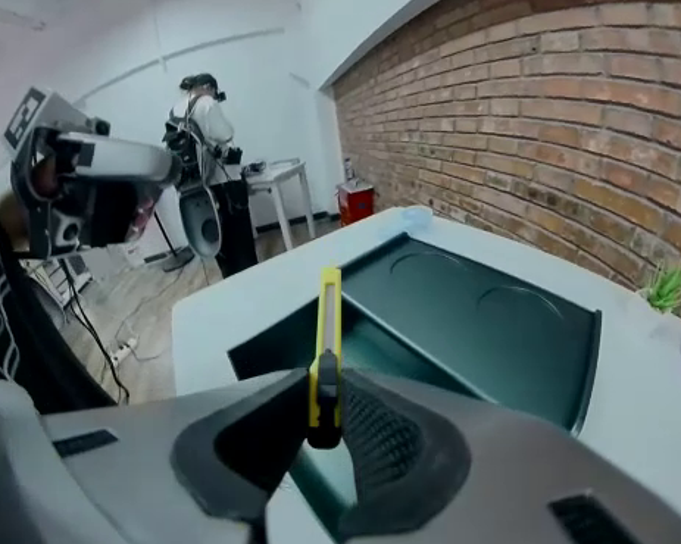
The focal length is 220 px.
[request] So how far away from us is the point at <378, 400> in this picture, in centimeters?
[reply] About 7.8 centimeters
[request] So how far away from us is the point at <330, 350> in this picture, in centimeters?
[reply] About 12.1 centimeters
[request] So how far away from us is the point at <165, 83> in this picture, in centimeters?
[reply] About 125.3 centimeters
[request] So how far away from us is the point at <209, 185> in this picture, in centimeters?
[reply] About 107.4 centimeters
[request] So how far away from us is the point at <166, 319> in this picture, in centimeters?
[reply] About 133.6 centimeters
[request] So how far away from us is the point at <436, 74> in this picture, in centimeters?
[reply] About 63.0 centimeters
